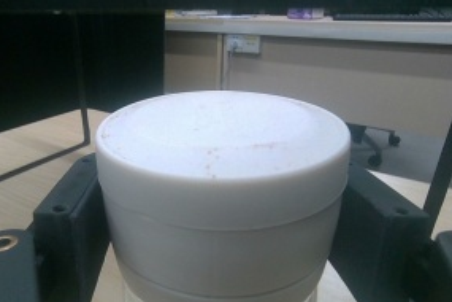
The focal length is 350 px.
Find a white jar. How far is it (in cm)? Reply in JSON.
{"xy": [224, 161], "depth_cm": 6.2}
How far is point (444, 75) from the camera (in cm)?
122.6
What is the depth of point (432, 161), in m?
1.884
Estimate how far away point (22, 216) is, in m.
0.372
